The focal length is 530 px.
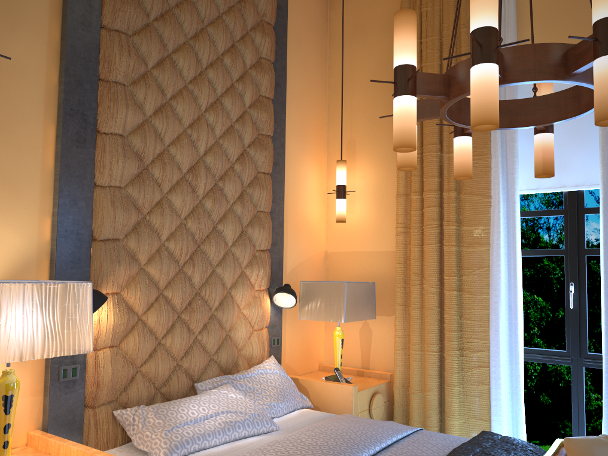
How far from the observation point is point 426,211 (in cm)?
407

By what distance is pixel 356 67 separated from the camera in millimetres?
4802

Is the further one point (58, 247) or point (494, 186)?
point (494, 186)

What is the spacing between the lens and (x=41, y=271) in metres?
2.65

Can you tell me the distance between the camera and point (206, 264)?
136 inches

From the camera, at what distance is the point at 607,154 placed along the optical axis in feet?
11.5

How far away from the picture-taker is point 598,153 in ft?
12.6

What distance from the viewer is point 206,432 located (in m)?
2.78

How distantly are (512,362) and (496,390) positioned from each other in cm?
23

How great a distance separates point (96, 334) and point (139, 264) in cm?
46

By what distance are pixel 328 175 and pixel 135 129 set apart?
7.09 feet

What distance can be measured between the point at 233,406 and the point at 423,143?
7.91ft

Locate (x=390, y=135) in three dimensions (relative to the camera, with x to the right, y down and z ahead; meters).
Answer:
(0.74, -0.79, 4.55)

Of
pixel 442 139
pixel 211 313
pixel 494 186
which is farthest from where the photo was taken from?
pixel 442 139

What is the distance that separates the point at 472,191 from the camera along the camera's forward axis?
394 centimetres

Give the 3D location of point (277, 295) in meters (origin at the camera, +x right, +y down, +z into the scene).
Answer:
(-0.20, 0.52, 4.06)

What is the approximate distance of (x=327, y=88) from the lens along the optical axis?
496 cm

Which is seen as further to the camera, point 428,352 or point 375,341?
point 375,341

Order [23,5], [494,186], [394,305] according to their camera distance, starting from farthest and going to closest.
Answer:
[394,305] → [494,186] → [23,5]

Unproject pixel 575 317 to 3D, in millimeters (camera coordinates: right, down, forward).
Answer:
(1966, 647, 3824)

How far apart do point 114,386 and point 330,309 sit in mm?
1649

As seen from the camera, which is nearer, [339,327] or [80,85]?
[80,85]

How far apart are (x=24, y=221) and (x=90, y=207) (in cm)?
34
